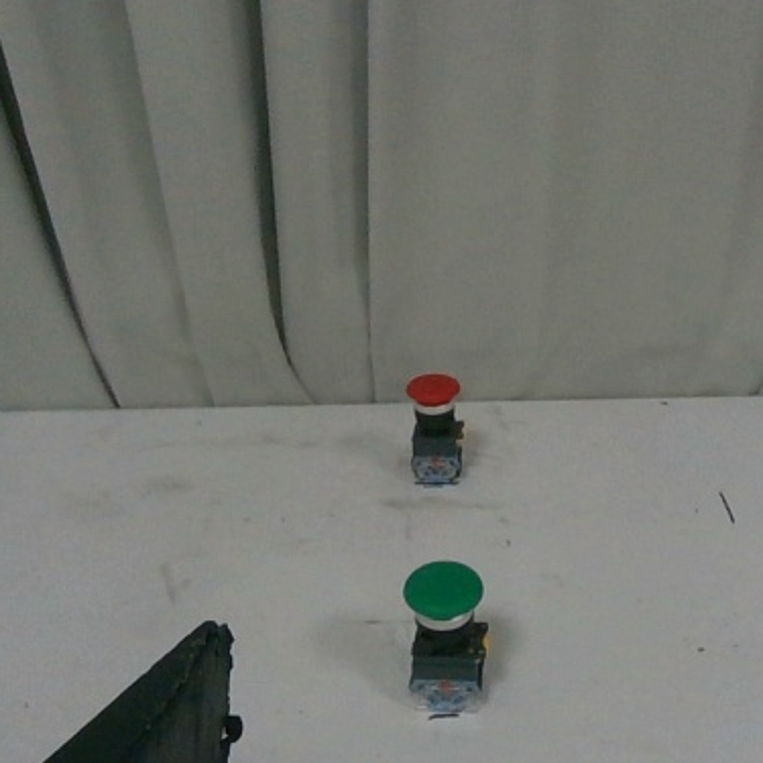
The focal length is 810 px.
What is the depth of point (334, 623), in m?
0.474
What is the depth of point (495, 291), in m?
0.631
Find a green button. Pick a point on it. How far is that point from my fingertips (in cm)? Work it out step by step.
Where the fingertips would meet: at (526, 625), depth ≈ 10.0 cm
Green button: at (442, 591), depth ≈ 38.0 cm
Ahead = object depth - fingertip depth = 38.0 - 10.0 = 28.0 cm
Right of the fingertips ≈ -1.8 cm
Down from the fingertips ≈ 4.7 cm
Total distance = √(ahead² + right² + down²) = √(28.0² + (-1.8)² + 4.7²) = 28.4 cm
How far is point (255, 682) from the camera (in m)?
0.435
